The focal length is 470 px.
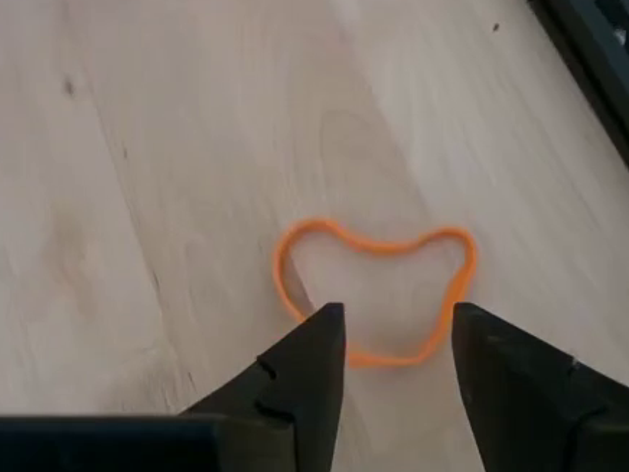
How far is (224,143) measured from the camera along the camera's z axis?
6.52 inches

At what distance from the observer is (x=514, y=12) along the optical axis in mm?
157

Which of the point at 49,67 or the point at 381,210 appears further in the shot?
the point at 49,67

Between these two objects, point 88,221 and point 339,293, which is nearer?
point 339,293

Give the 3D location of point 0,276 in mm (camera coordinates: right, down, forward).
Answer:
(-108, 14, 170)

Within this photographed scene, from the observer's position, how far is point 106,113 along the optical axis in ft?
0.579

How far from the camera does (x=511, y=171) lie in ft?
0.478

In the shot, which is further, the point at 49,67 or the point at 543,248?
the point at 49,67

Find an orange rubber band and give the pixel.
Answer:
[375,295]

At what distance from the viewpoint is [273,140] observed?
0.534 ft

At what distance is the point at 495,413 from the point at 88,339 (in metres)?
0.133

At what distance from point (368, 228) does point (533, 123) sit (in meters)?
0.064

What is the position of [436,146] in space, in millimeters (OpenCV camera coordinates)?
(41, -30, 152)

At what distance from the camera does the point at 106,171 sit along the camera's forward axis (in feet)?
0.562

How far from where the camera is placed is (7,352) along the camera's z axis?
16.3cm

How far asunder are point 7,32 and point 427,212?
0.581 feet

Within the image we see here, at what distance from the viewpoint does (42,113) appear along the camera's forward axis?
0.181 metres

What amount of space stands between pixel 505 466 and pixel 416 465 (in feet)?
0.212
